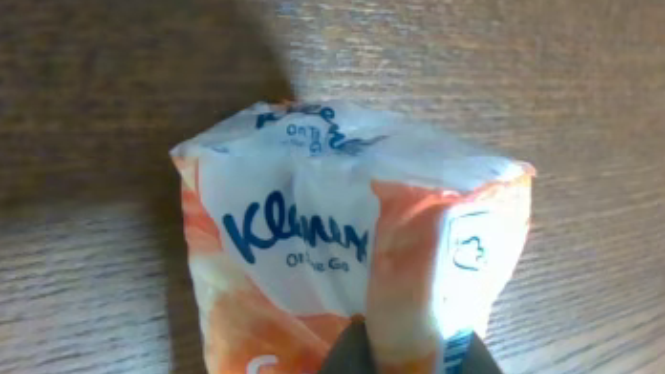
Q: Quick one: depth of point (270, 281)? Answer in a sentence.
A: I'd say 0.095 meters.
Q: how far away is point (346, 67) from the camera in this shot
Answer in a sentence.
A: I'd say 0.117 meters.
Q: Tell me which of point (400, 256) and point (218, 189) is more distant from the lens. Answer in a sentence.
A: I think point (218, 189).
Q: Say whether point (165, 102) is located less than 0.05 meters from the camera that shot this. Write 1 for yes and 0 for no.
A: 0
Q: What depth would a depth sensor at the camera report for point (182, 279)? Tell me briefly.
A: 0.114 meters or so.
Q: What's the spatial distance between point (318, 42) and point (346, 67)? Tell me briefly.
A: Somewhere around 0.008 meters.
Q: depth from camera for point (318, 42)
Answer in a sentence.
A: It's 0.112 meters away.
